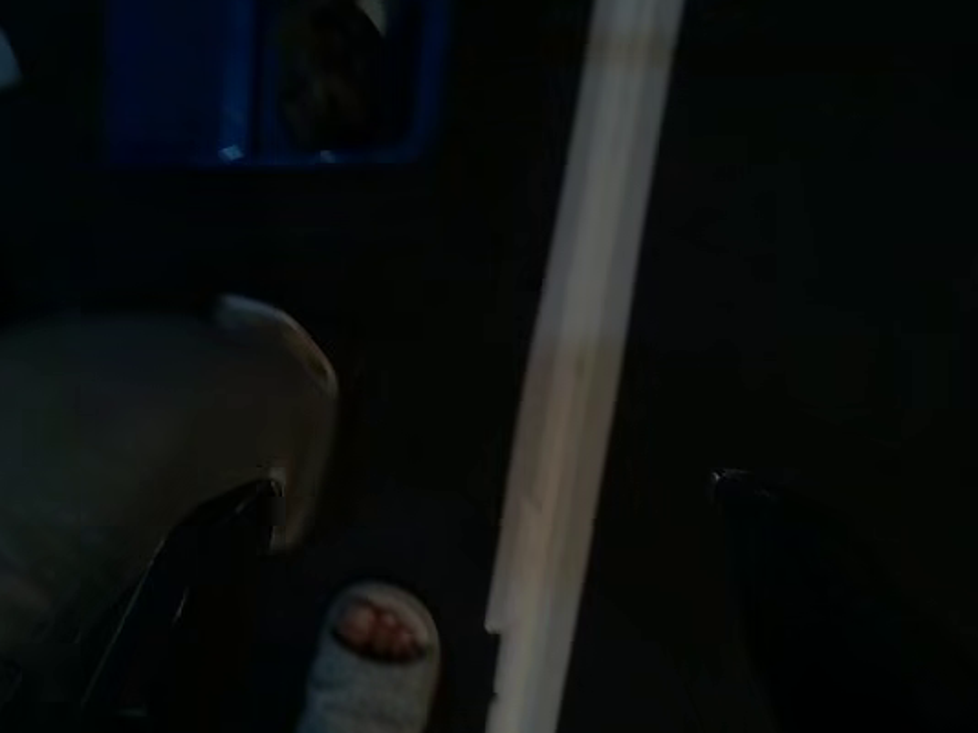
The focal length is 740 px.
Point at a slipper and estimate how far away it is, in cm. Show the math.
Location: (369, 700)
Endpoints: (310, 675), (430, 708)
Size in pixels = sqrt((430 - 310)^2 + (708 - 675)^2) = 124 px
True size: about 10.0 cm
Distance from the camera = focal length * true size / size in pixels = 740 * 10.0 / 124 = 59.7 cm
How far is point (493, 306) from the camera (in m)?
0.570
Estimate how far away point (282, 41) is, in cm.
49.0
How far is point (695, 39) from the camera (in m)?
0.565
